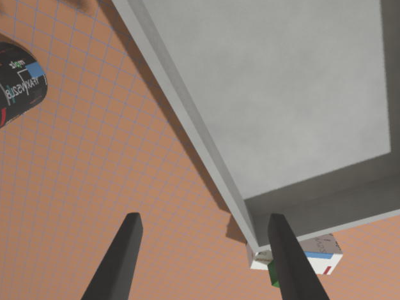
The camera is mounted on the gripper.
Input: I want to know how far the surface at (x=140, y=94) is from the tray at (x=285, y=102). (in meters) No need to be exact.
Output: 0.13m
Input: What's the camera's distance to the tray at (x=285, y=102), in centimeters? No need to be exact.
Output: 21cm
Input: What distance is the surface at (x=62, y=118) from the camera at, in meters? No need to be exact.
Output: 0.22m
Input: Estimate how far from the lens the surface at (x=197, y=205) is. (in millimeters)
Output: 280mm
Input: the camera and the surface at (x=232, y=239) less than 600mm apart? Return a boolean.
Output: true
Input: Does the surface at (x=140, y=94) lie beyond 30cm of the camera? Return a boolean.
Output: false
